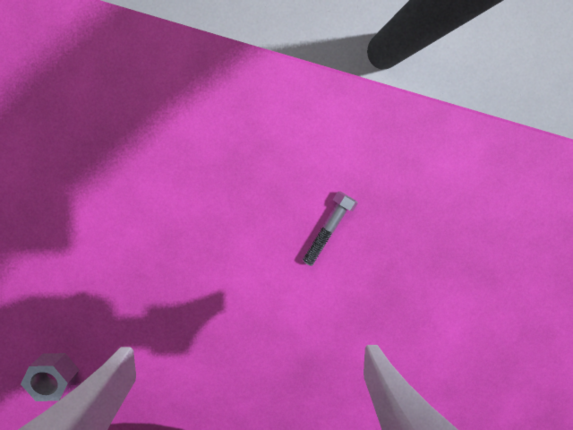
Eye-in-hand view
Q1. left/right + up/down from the gripper axis to the bolt
Give it in centimetres.
A1. right: 4.0, then up: 2.2

Q2. Is it an upward or downward move in the gripper's image to point at the spot at pixel x=37, y=380?
A2. down

Q3. Should the TCP slide left or right to align with the spot at pixel x=37, y=380?
A3. left

Q4. is the nut left of the jaws
A4. Yes

Q5. If the end effector wanted to touch the spot at pixel x=0, y=59, how should it shift along each of its own axes (centimetres)?
A5. left: 14.3, then up: 11.6, then forward: 10.5

Q6. How far must the end effector move forward until its tips are level with the bolt (centimetres)?
A6. 9.6

